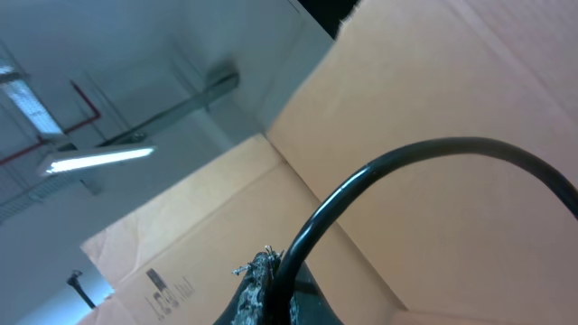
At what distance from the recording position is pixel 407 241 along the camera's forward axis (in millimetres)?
779

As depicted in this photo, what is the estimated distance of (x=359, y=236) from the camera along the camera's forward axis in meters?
0.93

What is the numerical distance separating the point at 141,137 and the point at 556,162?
3596mm

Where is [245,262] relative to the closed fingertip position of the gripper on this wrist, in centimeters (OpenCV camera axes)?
(-13.3, 29.1, 84.4)

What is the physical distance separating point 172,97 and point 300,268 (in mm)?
3696

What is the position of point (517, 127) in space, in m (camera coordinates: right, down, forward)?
(0.359, -0.051, 0.451)

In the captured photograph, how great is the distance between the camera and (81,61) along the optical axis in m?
2.66

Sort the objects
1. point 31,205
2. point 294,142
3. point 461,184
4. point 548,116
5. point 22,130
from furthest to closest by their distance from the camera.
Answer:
point 31,205 → point 22,130 → point 294,142 → point 461,184 → point 548,116

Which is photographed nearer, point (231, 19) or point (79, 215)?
point (231, 19)

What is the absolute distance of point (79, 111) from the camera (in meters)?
3.08

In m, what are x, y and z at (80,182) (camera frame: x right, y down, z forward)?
(-2.283, 0.244, 3.224)

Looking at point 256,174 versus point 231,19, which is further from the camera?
point 231,19

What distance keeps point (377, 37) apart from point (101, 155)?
307.1 centimetres

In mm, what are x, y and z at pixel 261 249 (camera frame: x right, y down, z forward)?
(-83, 294, 969)

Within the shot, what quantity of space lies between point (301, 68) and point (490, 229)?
7.511 feet

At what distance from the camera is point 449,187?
0.60 m

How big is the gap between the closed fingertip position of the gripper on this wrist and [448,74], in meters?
0.50

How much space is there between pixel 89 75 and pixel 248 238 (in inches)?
110.51

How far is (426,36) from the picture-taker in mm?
471

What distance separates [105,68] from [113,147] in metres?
0.79

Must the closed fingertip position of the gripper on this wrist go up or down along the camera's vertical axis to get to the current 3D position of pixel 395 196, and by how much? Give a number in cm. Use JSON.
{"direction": "down", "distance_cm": 5.3}

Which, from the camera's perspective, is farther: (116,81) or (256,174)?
(116,81)

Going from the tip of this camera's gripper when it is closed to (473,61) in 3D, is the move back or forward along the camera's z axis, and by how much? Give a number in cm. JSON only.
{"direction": "forward", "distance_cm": 34.8}

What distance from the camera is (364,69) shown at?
0.60 meters

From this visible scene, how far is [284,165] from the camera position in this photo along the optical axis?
1.11 meters

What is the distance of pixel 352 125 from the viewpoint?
0.71 m

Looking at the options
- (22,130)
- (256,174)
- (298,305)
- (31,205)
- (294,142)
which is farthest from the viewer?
(31,205)
